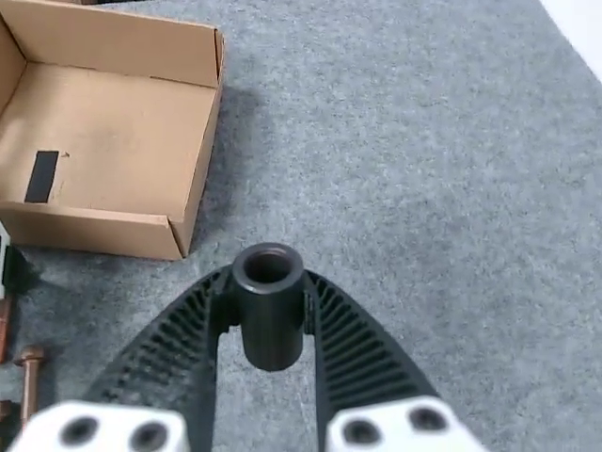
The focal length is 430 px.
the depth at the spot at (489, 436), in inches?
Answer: Maybe 12.2 inches.
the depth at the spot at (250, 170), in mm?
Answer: The depth is 378 millimetres.
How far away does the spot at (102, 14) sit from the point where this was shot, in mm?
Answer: About 343 millimetres from the camera.
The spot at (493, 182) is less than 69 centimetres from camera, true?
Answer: yes
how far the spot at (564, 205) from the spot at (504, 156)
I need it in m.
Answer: Roughly 0.070 metres.
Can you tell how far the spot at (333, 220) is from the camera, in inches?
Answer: It's about 14.4 inches away.
